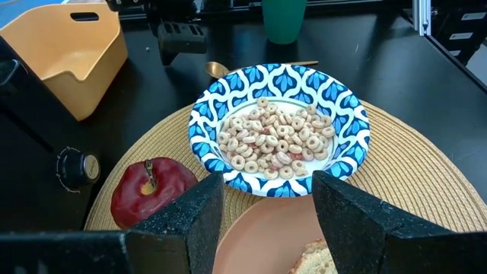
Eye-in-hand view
Hey, how wide's the blue-and-white dish?
176 mm
Compare the small red apple with the woven board: which one is closer to the camera?
the small red apple
What's the camera depth reading for the spoon?
374 mm
How far is the woven board seen at (406, 173) from the spoon seen at (215, 68)?
282 mm
How far does the blue-and-white dish lie from the point of view of this shot?
311 mm
